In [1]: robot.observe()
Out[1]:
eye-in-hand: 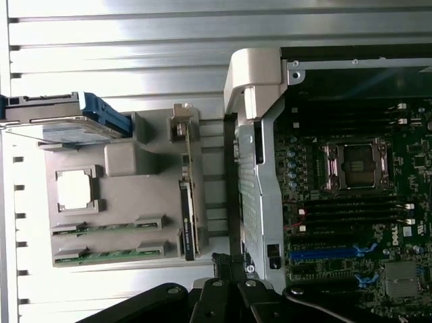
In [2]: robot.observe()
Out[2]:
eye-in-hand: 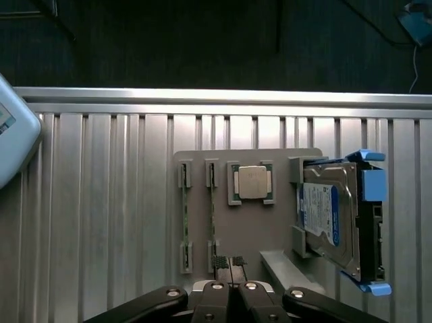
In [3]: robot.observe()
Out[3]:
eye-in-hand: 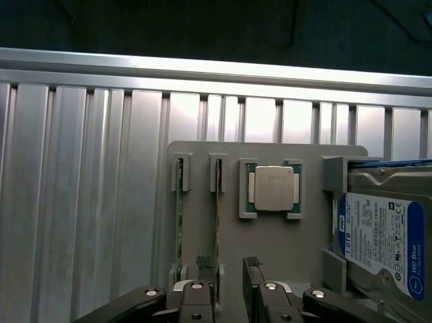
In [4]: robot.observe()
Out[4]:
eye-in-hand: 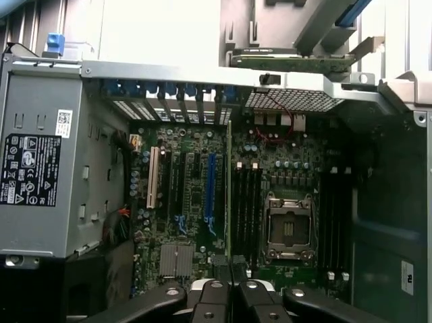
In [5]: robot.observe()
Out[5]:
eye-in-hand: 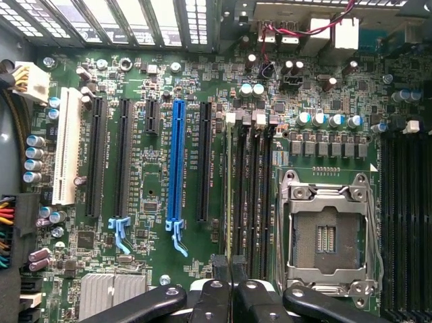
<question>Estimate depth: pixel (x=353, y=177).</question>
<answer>about 20.8 cm</answer>
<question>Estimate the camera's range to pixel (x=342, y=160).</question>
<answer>about 20.9 cm</answer>
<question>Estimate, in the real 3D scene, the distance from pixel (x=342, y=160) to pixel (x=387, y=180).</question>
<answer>about 3.8 cm</answer>
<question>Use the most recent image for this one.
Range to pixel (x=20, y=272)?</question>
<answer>about 19.7 cm</answer>
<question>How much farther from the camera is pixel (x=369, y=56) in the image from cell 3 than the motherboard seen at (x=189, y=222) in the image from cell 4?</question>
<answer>79.7 cm</answer>
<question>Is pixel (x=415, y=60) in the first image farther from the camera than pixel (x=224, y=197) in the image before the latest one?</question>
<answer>no</answer>
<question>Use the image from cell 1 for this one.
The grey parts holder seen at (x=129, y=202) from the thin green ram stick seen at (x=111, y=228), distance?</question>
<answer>about 4.1 cm</answer>
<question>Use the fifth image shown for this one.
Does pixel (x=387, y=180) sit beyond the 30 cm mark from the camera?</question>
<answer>no</answer>
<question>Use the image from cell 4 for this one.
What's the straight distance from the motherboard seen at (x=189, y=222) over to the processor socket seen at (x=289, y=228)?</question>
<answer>about 14.3 cm</answer>
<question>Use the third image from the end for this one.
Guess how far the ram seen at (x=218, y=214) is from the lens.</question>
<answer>about 25.6 cm</answer>
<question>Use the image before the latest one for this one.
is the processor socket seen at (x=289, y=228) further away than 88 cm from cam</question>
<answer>no</answer>
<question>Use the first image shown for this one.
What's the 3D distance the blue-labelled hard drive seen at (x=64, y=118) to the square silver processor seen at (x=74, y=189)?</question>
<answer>about 15.8 cm</answer>
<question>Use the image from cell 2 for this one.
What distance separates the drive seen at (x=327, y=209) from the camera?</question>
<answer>about 27.1 cm</answer>
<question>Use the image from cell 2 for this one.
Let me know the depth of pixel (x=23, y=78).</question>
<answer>about 119.4 cm</answer>
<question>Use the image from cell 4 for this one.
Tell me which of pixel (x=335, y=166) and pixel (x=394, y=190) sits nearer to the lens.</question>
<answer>pixel (x=394, y=190)</answer>
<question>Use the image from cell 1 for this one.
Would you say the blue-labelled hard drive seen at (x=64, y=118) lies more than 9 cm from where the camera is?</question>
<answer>yes</answer>
